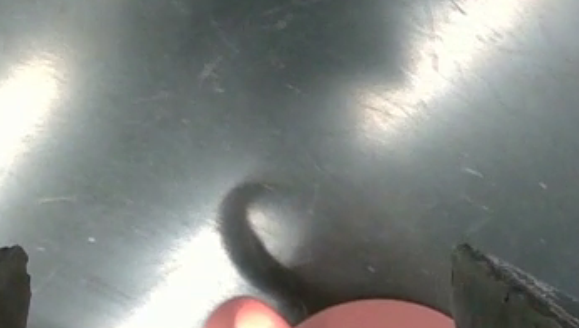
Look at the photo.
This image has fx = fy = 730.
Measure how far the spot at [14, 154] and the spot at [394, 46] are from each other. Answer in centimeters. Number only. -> 11.9
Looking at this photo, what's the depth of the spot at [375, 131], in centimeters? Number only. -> 21.8
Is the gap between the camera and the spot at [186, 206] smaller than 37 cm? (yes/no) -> Yes
